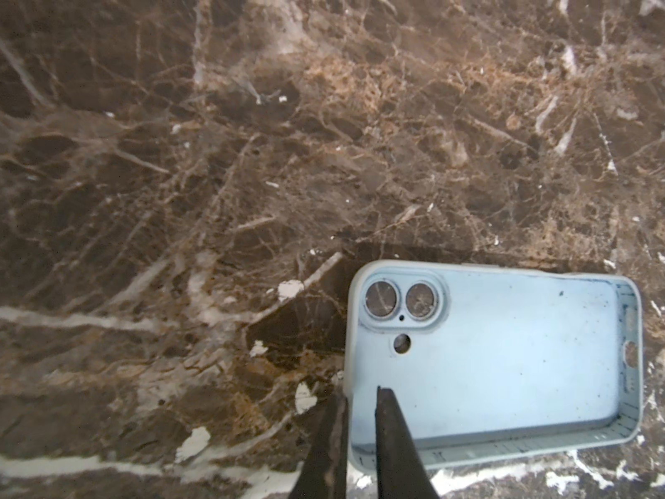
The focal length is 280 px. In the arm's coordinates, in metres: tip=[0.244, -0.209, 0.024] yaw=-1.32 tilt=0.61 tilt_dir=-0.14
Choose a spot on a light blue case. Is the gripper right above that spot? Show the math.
Light blue case: at (515, 376)
Where the gripper would land: (348, 394)
Gap right in the image ≈ 0.078 m
Gap up in the image ≈ 0.000 m
Image right, in the arm's axes = (cos(yaw), sin(yaw)) = (cos(-1.32), sin(-1.32)) = (0.248, -0.969)
Image up, in the arm's axes = (-sin(yaw), cos(yaw)) = (0.969, 0.248)
Move = gap right × image right + gap up × image up = 0.078 × (0.248, -0.969) + 0.000 × (0.969, 0.248) = (0.019, -0.076) m
Target = tip + move = (0.244, -0.209) + (0.019, -0.076) = (0.263, -0.285) m
Distance to move = √(0.019² + (-0.076)²) = 0.078 m
Lined up (within 0.02 m)? 0.078 ≥ 0.02, so no
